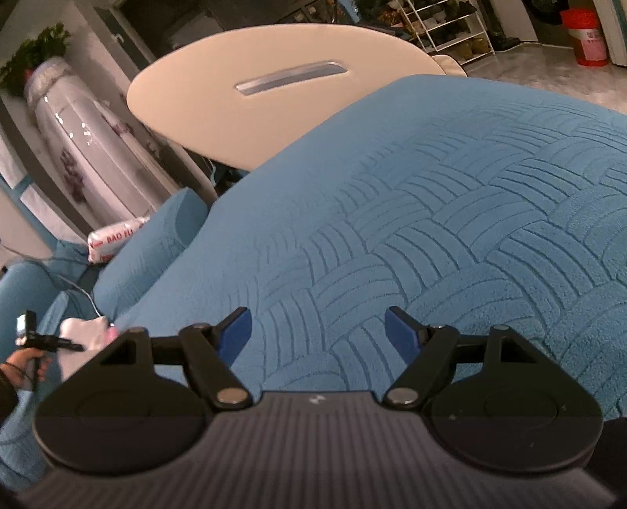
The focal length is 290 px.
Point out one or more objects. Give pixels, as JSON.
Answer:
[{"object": "white garment", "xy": [84, 331]}, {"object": "red bucket", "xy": [586, 37]}, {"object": "tall patterned vase", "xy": [78, 132]}, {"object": "oval white table", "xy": [274, 105]}, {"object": "wire shelf rack", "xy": [450, 27]}, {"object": "blue cushion", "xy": [153, 250]}]

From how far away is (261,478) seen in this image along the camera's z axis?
0.123 ft

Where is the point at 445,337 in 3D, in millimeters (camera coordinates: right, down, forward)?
(42, 26, 89)

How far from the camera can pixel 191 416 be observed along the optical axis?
0.165 ft

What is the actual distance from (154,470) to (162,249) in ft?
2.797

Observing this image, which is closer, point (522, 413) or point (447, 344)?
point (522, 413)

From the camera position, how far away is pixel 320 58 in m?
0.807

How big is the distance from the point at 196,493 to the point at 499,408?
0.061 m

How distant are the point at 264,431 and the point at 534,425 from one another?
0.184 ft

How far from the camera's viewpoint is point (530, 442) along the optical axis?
37 mm

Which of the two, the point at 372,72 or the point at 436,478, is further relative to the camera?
the point at 372,72

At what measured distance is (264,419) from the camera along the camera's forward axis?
5.3 centimetres

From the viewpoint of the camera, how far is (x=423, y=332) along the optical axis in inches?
4.06

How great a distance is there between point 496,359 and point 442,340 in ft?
0.069

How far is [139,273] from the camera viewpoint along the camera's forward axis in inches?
30.33

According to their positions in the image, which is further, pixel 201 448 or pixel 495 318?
pixel 495 318

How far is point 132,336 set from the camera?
80 mm

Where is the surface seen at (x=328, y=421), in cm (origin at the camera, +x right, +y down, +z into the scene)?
(0.2, 3.3, 5.3)
